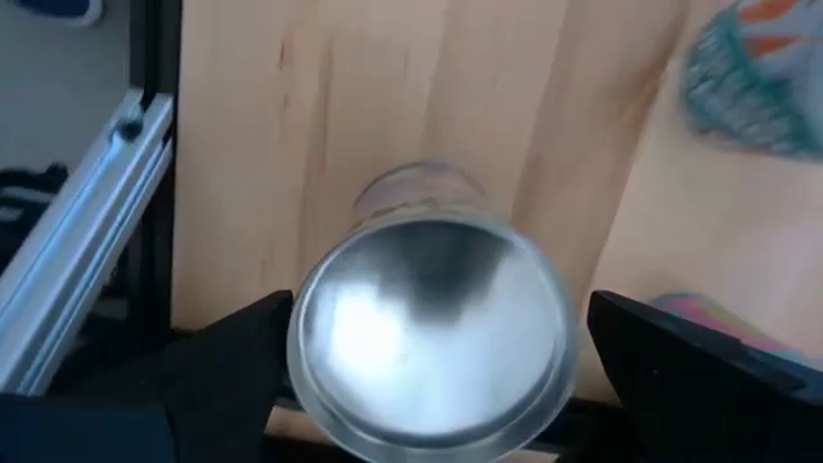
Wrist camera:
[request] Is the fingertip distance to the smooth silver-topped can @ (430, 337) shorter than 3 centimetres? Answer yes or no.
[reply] Yes.
